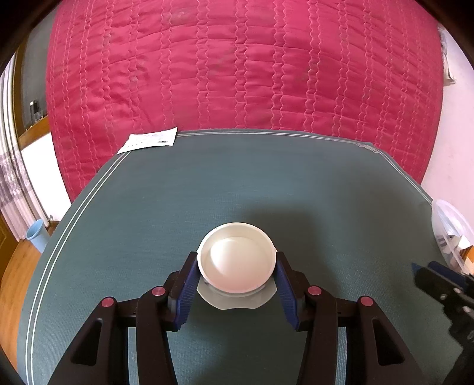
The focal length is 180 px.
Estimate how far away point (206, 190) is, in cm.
24.6
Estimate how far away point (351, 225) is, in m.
0.200
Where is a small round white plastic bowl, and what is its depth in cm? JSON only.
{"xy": [236, 256], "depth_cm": 11.3}
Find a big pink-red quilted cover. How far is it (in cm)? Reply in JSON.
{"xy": [344, 68], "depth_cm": 34.4}
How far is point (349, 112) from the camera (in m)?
0.433
